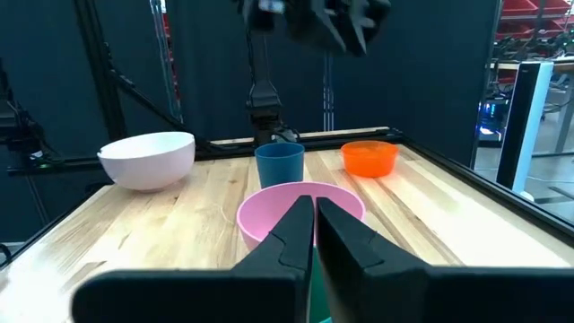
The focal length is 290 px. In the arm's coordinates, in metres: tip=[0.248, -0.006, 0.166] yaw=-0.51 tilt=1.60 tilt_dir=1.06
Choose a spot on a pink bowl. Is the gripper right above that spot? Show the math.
Pink bowl: at (265, 212)
Going straight down, the gripper lands: below the image
Error right in the image ≈ -0.045 m
Error up in the image ≈ 0.230 m
Image right, in the arm's axes = (cos(yaw), sin(yaw)) = (cos(-0.51), sin(-0.51)) = (0.873, -0.488)
Image up, in the arm's axes = (-sin(yaw), cos(yaw)) = (0.488, 0.873)
Move = error right × image right + error up × image up = -0.045 × (0.873, -0.488) + 0.230 × (0.488, 0.873) = (0.073, 0.223) m
Target = tip + move = (0.248, -0.006) + (0.073, 0.223) = (0.321, 0.217) m
Length of the move = √(0.073² + 0.223²) = 0.235 m
Lined up (within 0.02 m)? 0.235 ≥ 0.02, so no
